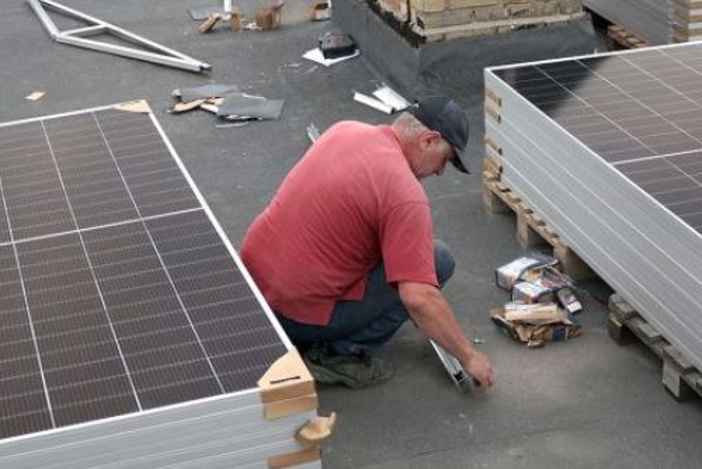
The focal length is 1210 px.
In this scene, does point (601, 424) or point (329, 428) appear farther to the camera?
point (601, 424)

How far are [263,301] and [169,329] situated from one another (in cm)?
41

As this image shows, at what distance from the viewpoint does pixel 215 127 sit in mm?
10028

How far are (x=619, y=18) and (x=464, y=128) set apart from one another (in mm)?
5967

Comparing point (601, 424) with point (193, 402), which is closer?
point (193, 402)

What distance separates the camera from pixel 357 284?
6.03m

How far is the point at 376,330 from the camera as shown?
629 cm

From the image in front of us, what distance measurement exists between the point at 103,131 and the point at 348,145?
2158 mm

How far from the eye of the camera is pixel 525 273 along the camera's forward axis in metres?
7.12

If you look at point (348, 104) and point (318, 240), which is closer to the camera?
point (318, 240)

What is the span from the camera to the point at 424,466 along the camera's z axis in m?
5.69

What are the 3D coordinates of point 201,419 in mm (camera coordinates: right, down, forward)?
(-540, 676, 4569)

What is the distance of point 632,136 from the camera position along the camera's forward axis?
678 centimetres

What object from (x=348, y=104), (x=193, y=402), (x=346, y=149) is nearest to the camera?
(x=193, y=402)

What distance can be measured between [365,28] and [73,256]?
18.4 feet

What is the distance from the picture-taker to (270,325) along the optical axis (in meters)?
5.04

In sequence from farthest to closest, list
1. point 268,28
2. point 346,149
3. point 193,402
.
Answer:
point 268,28
point 346,149
point 193,402

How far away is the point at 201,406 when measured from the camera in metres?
4.55

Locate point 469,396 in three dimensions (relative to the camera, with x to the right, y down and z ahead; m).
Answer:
(0.61, 0.83, 6.19)

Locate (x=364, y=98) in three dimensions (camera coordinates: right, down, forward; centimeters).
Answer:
(12, -114, 1015)

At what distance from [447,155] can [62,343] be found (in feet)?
6.11

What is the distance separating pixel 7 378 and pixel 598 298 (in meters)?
3.44

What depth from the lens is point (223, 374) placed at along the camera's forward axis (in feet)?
15.5
